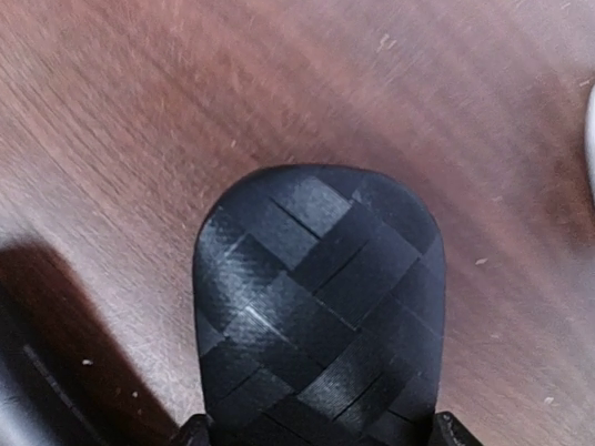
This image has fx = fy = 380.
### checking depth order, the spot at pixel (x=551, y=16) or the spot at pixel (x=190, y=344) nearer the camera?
The spot at pixel (x=190, y=344) is closer to the camera.

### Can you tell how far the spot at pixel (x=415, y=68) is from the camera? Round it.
That's 14 centimetres.

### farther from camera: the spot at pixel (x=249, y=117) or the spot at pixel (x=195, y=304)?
The spot at pixel (x=249, y=117) is farther.

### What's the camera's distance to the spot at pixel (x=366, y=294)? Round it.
8 centimetres or so.

